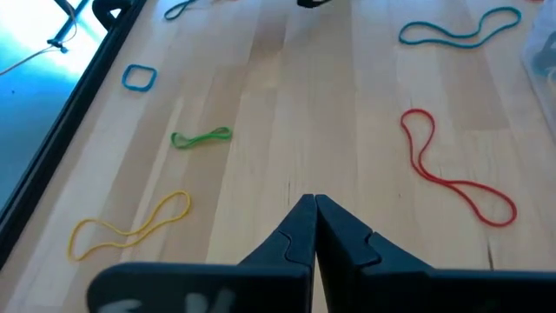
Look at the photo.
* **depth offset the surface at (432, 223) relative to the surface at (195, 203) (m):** -0.058
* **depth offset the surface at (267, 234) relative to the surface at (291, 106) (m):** -0.070
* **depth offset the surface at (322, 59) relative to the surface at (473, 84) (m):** 0.065
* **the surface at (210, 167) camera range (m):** 0.313
